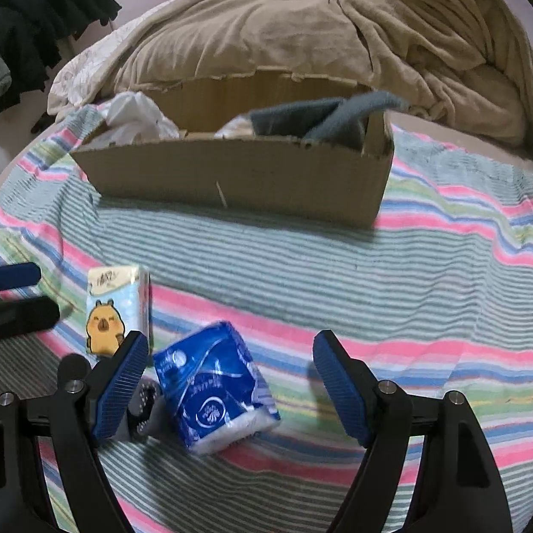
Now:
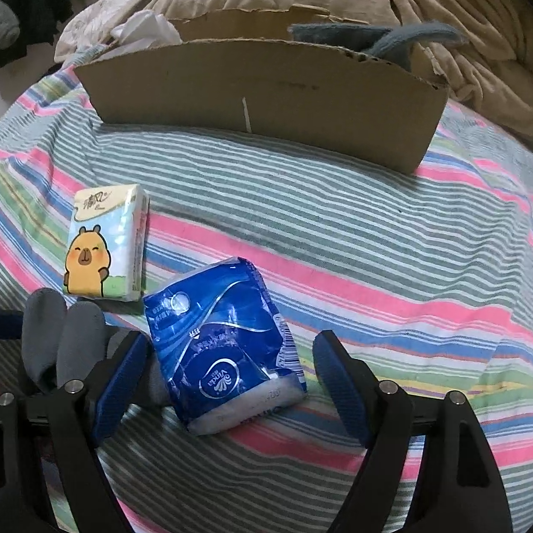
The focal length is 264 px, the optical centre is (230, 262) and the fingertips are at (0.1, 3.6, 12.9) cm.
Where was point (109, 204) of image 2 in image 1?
[118, 283]
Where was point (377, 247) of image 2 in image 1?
[334, 302]
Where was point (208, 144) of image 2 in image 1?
[192, 222]
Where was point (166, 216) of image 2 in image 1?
[164, 289]
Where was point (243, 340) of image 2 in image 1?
[226, 383]
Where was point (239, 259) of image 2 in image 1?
[221, 323]
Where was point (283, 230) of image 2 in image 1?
[255, 297]
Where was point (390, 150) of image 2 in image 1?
[346, 212]
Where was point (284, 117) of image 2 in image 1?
[252, 194]
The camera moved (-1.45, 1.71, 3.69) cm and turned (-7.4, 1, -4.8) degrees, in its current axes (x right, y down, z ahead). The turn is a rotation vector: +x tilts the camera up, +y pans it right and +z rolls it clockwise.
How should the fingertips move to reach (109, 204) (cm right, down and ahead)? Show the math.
Same point in image 1: (118, 283)
Lens distortion: too large to triangulate
Depth ≈ 13.0 cm
Right of the camera ≈ -6.5 cm
Down from the camera ≈ -3.1 cm
From the fingertips = (right, down, depth) - fingertips = (-6.5, -3.1, 13.0) - (0.1, 3.6, 12.9) = (-6.6, -6.7, 0.1) cm
Between the fingers? no
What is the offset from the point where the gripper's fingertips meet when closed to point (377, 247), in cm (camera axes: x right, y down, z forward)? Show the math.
Same point in image 1: (334, 302)
Lens distortion: too large to triangulate
Depth ≈ 11.6 cm
Right of the camera ≈ 7.3 cm
Down from the camera ≈ -0.7 cm
From the fingertips = (right, down, depth) - fingertips = (7.3, -0.7, 11.6) - (0.1, 3.6, 12.9) = (7.2, -4.3, -1.3) cm
Between the fingers? no
